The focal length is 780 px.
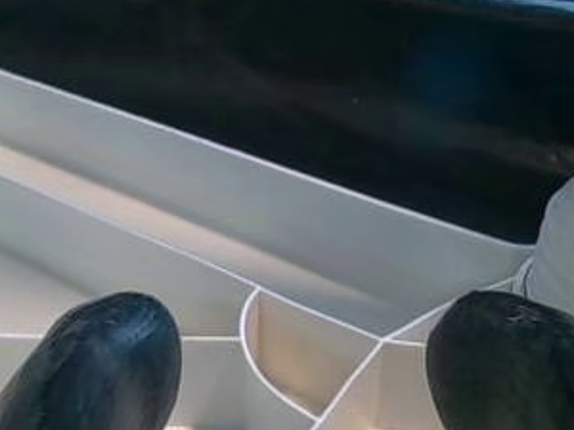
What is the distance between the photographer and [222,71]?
13.56 inches

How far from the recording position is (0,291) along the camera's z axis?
9.23 inches

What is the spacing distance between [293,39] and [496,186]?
11.1 centimetres

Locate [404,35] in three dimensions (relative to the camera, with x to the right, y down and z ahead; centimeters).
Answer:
(4.9, -7.5, 33.7)

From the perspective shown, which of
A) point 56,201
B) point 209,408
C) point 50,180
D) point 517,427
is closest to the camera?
point 517,427

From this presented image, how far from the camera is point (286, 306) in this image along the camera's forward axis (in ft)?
0.630

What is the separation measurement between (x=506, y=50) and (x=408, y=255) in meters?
0.132

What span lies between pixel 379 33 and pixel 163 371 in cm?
26.7

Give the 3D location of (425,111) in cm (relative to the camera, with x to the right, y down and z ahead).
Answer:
(5.5, -4.1, 32.1)

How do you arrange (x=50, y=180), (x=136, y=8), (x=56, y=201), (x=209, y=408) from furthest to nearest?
1. (x=136, y=8)
2. (x=50, y=180)
3. (x=56, y=201)
4. (x=209, y=408)

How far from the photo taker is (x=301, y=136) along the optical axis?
0.320 metres

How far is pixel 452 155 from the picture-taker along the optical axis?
309 mm

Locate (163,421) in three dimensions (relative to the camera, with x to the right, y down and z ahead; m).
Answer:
(-0.016, 0.027, 0.102)

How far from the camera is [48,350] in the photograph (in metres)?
0.078

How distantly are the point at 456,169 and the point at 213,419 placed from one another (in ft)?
0.520

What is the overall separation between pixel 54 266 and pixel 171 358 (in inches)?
5.99

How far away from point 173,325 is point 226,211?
0.515ft

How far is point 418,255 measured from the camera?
22.5cm

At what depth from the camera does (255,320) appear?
194 mm

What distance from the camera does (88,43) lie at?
0.363 meters

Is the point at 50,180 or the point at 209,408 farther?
the point at 50,180

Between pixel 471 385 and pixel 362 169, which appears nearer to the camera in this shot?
pixel 471 385

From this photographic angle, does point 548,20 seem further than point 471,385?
Yes
